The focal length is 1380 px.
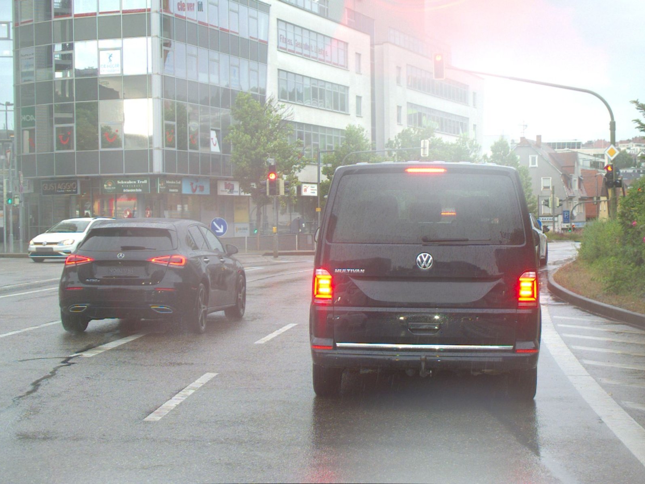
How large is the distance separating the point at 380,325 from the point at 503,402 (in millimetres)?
1112

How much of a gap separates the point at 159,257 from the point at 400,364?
6.50 meters

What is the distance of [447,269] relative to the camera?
1066cm

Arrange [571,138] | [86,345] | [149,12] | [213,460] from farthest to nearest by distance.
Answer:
1. [149,12]
2. [86,345]
3. [571,138]
4. [213,460]

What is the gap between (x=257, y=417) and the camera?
1070 cm

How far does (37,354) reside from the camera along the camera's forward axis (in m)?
16.2

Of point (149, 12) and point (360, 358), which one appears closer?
point (360, 358)

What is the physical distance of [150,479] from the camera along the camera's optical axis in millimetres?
8158

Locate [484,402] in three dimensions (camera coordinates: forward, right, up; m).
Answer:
(10.63, 1.25, -1.22)

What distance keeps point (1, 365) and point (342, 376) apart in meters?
4.64

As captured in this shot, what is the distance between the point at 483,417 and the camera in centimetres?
1056

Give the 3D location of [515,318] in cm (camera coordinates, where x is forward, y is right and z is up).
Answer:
(1056, 147, -58)

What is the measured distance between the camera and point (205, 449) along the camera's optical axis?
9.02m

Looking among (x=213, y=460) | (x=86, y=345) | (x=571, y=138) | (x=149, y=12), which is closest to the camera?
(x=213, y=460)

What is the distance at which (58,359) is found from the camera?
14468 millimetres

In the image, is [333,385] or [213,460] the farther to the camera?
[333,385]

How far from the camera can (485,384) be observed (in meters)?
10.7

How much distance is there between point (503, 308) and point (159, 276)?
6677 mm

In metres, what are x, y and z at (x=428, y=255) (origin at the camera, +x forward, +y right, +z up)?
(10.65, 0.82, -0.10)

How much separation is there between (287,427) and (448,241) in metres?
1.89

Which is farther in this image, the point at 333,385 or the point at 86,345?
the point at 86,345

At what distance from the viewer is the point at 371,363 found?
10.7 m

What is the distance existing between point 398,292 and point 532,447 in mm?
1557
